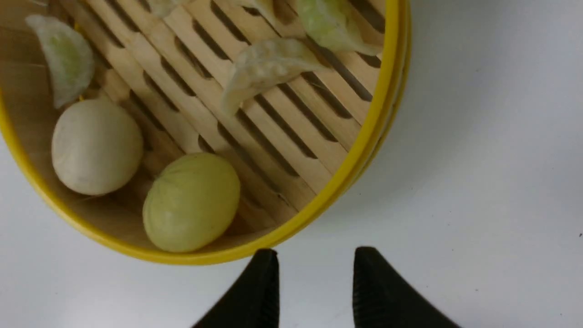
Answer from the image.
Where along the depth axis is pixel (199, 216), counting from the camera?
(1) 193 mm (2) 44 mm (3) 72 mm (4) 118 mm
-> (1) 193 mm
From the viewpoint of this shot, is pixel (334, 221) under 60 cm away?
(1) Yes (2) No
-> (1) Yes
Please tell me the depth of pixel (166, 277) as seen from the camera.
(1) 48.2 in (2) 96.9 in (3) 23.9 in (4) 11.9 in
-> (4) 11.9 in
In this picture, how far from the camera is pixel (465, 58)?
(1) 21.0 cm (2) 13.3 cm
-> (1) 21.0 cm
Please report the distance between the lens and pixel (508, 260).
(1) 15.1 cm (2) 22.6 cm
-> (2) 22.6 cm
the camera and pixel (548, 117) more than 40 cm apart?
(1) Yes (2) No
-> (2) No
